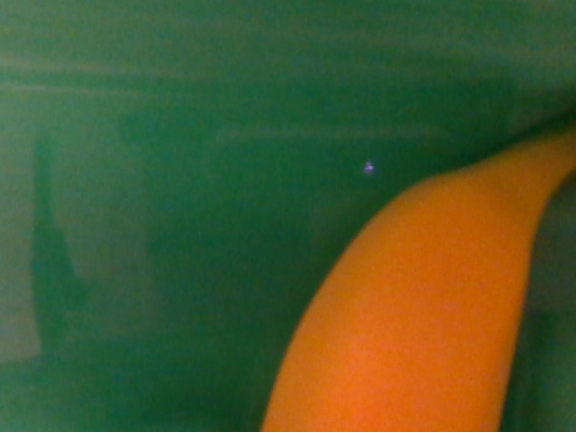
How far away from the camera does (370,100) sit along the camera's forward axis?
149 mm

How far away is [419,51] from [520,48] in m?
0.02

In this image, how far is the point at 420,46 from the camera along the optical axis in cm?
14.9

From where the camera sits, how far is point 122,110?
0.484ft

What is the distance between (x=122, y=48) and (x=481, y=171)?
0.06 metres

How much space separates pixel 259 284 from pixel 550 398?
0.176 feet

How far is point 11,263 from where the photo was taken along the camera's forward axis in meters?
0.15

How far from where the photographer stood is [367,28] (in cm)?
14.9

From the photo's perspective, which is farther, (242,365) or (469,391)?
(242,365)

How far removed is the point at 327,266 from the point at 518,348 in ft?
0.12

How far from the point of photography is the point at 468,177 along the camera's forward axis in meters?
0.14

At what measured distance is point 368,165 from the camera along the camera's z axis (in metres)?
0.15

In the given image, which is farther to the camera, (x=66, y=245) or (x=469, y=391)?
(x=66, y=245)

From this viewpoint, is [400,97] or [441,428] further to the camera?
[400,97]

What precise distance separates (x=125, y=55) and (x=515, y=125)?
0.211 feet

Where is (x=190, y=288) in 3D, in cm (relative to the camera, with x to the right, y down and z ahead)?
(-1.6, 1.2, 15.0)

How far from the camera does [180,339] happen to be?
15.1 cm

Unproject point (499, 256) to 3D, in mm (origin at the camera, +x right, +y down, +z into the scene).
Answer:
(29, 6, 126)

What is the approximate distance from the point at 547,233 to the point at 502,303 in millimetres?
33

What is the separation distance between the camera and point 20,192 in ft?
0.48

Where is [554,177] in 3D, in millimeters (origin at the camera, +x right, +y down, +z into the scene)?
(41, -6, 142)
